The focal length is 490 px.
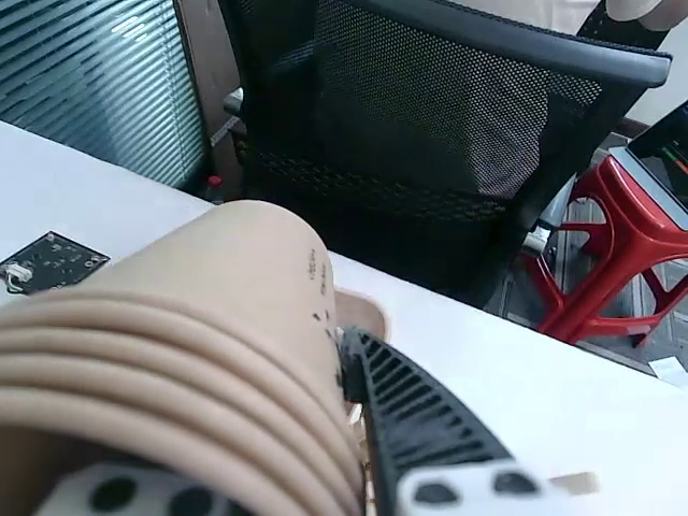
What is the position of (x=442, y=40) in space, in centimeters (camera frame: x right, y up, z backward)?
(8.5, 17.2, -39.8)

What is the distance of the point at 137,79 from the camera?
2.816 ft

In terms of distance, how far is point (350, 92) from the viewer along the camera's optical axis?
500 millimetres

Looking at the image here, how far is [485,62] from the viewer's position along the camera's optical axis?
1.329 ft

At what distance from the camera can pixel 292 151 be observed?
59.2cm

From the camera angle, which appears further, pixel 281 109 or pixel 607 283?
pixel 607 283

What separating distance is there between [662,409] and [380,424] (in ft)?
1.30

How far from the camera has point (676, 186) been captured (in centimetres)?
98.8

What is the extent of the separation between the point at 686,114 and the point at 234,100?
36.31 inches

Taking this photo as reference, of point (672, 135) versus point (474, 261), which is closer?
point (474, 261)

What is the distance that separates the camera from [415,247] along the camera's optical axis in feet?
2.08

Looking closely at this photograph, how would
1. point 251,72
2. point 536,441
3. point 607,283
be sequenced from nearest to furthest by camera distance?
1. point 536,441
2. point 251,72
3. point 607,283

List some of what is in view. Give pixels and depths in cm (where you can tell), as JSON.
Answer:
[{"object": "chair", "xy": [430, 129], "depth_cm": 49.8}, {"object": "cups", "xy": [195, 356]}]

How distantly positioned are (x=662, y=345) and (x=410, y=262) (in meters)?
0.85

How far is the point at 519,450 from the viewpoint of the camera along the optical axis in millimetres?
352

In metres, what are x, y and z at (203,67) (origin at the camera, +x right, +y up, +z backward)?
(-0.267, 0.367, -0.975)

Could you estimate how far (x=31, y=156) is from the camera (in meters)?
0.47

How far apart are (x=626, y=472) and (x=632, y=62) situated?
0.969ft
